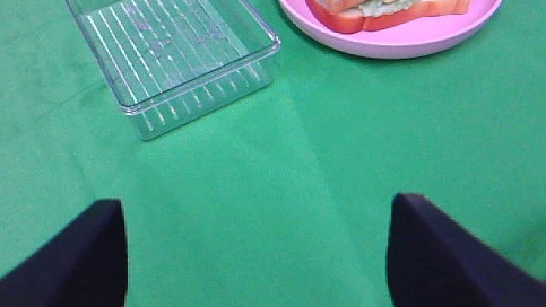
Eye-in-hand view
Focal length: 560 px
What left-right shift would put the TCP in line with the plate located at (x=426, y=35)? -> Right by 15.6 cm
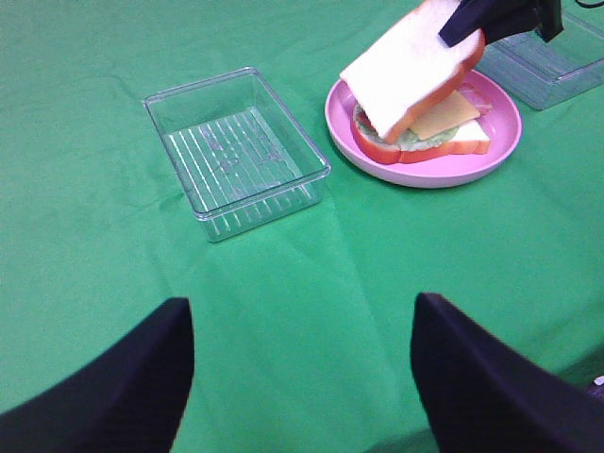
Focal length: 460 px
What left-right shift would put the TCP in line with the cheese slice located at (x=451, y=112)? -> Right by 17.1 cm
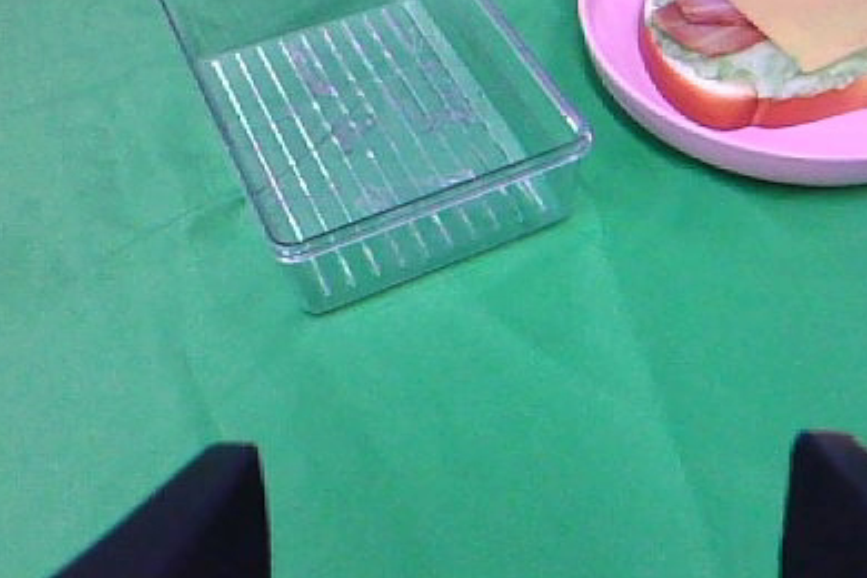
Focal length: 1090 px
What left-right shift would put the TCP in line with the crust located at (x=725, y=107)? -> Right by 9.7 cm
